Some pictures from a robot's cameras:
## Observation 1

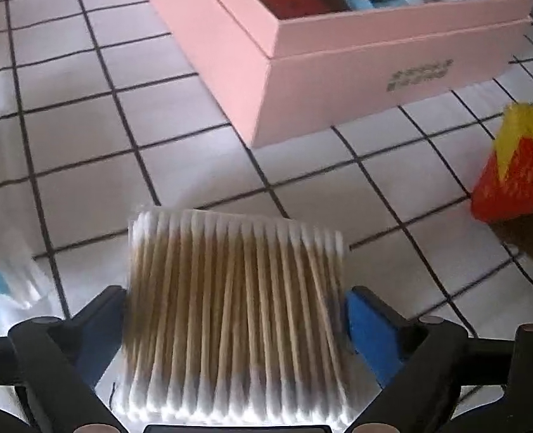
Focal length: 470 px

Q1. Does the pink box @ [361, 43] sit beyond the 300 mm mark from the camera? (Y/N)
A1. N

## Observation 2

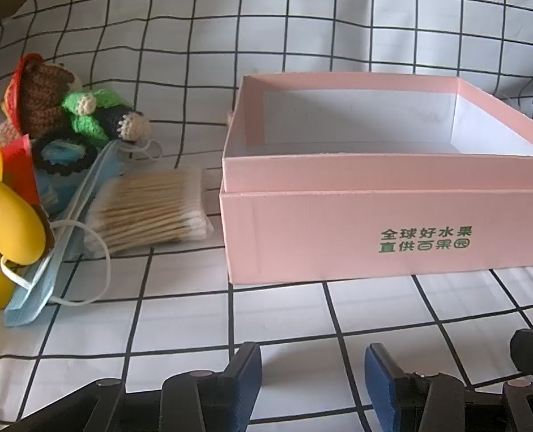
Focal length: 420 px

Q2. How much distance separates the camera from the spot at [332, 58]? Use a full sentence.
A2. From the lens, the spot at [332, 58] is about 400 mm away.

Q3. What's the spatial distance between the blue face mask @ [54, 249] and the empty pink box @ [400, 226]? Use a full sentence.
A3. The segment joining the blue face mask @ [54, 249] and the empty pink box @ [400, 226] has a length of 172 mm.

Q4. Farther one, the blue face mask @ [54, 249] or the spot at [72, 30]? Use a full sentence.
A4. In terms of distance to the camera, between the blue face mask @ [54, 249] and the spot at [72, 30] the larger belongs to the spot at [72, 30].

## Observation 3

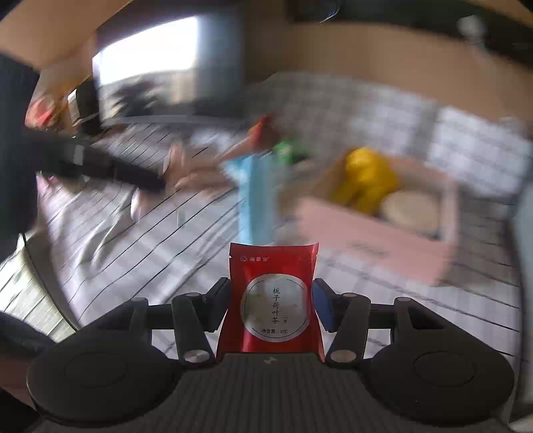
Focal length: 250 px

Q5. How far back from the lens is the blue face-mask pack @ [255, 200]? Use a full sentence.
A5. The camera depth at the blue face-mask pack @ [255, 200] is 349 mm.

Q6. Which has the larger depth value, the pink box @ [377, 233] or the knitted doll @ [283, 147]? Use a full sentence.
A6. From the camera's viewpoint, the farther of the pink box @ [377, 233] and the knitted doll @ [283, 147] is the knitted doll.

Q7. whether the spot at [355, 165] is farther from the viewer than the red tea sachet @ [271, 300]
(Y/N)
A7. Y

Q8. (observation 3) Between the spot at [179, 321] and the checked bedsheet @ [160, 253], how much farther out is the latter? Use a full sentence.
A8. How much farther the checked bedsheet @ [160, 253] is than the spot at [179, 321] from the camera: 257 mm.

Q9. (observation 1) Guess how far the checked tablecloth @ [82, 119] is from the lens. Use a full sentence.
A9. Seen from the camera, the checked tablecloth @ [82, 119] lies at a depth of 201 mm.

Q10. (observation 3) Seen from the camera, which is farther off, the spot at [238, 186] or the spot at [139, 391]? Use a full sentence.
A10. Measured from the camera, the farther of the spot at [238, 186] and the spot at [139, 391] is the spot at [238, 186].

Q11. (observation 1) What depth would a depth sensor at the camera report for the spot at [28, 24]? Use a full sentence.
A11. The image puts the spot at [28, 24] at a depth of 234 mm.

